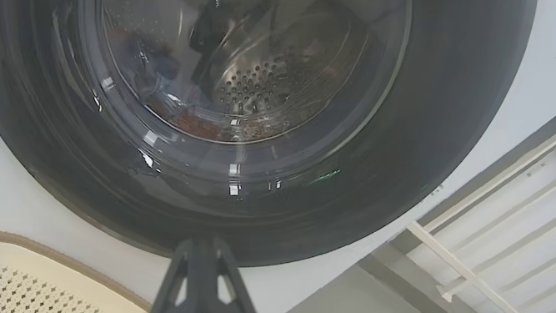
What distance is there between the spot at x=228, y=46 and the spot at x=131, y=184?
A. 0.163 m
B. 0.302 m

A

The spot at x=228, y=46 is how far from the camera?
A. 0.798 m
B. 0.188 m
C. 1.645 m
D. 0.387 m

D

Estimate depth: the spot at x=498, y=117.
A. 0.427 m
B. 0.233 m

A

